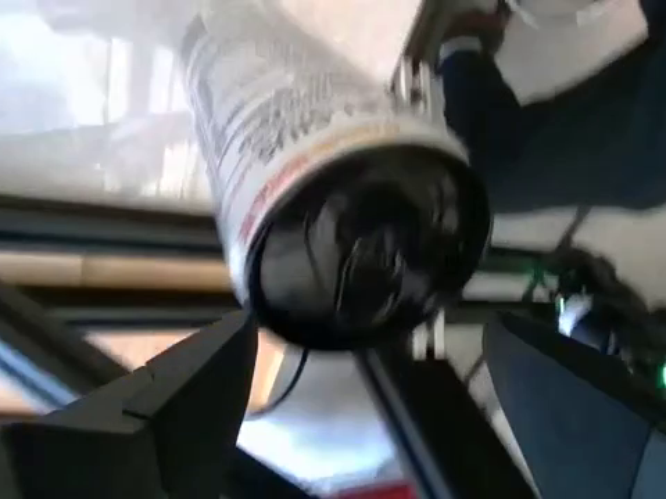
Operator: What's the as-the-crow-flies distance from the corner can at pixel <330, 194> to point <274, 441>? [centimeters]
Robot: 41.4cm
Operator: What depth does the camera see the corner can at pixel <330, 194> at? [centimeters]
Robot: 8.2cm
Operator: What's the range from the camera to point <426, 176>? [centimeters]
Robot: 8.7cm
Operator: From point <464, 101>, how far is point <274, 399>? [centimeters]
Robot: 28.6cm
